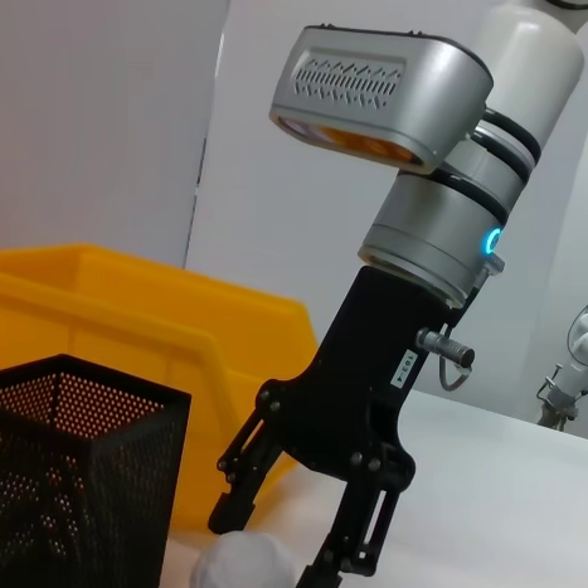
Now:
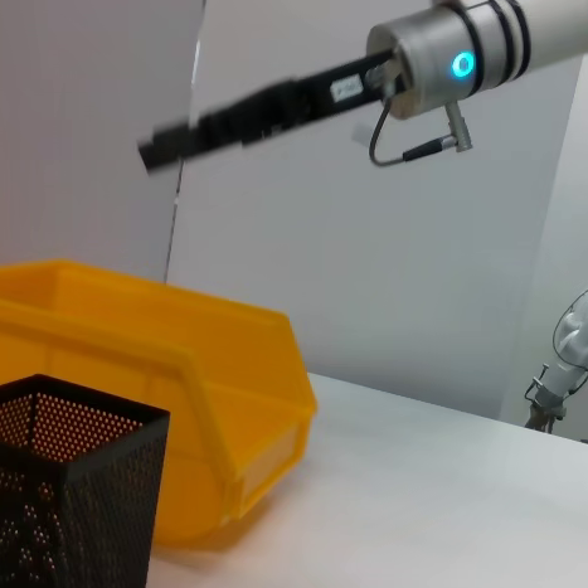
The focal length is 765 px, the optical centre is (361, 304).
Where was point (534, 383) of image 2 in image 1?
[547, 383]
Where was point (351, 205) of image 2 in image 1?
[371, 198]
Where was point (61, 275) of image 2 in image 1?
[83, 259]
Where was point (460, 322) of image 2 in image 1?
[476, 318]
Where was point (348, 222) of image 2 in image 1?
[366, 215]
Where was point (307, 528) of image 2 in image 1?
[321, 516]
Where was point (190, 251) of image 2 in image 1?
[209, 240]
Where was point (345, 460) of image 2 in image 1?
hidden
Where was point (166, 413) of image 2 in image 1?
[188, 396]
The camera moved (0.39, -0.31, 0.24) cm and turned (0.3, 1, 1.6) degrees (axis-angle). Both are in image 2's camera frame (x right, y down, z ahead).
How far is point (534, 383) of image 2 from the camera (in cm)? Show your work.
Same point in image 1: (547, 383)
Lens distortion: small
With the camera's turn undone = (547, 383) rotated by (-0.3, -1, -1.6) degrees = (535, 382)
Parallax in x = 535 - 534 = 1 px, too small to triangulate
Depth by eye ≈ 210.7 cm
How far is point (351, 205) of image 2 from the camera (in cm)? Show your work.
Same point in image 1: (371, 198)
Lens distortion: small
With the camera's turn undone = (371, 198) rotated by (-0.3, -1, -1.6) degrees = (355, 202)
Parallax in x = 355 - 351 = 4 px, too small to triangulate
Depth by eye ≈ 84.0 cm
